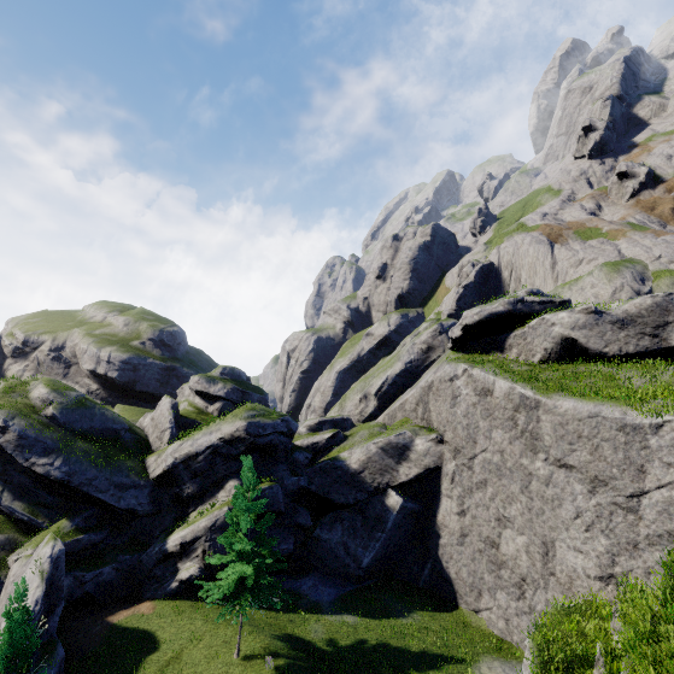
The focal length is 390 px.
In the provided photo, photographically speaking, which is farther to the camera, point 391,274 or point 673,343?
point 391,274

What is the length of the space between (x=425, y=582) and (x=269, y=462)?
1605 cm

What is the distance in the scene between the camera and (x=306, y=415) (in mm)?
65964

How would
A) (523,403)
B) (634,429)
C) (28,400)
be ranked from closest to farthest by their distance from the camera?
(634,429) → (523,403) → (28,400)

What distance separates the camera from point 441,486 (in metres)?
32.4

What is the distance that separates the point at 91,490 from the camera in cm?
2775

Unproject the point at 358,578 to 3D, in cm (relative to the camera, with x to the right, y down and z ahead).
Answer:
(165, 1928, 3141)

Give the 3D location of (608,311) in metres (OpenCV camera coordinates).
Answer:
(19.69, -1.85, 29.06)

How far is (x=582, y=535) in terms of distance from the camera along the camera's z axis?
21.3m

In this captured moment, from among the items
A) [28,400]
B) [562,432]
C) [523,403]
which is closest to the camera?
[562,432]

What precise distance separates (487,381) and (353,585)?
1943cm

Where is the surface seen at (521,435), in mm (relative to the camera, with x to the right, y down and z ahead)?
(11745, 6331, 25460)

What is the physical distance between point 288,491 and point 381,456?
325 inches

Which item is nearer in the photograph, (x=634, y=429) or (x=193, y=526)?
(x=634, y=429)

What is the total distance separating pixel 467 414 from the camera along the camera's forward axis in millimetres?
29893

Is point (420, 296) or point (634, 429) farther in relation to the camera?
point (420, 296)

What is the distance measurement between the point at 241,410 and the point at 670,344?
3171 cm

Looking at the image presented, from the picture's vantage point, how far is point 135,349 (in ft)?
182

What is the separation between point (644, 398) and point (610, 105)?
289ft

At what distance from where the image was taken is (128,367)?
2031 inches

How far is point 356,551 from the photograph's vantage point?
104 feet

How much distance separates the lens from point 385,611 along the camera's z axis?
27.9 m

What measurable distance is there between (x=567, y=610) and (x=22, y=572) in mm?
30474
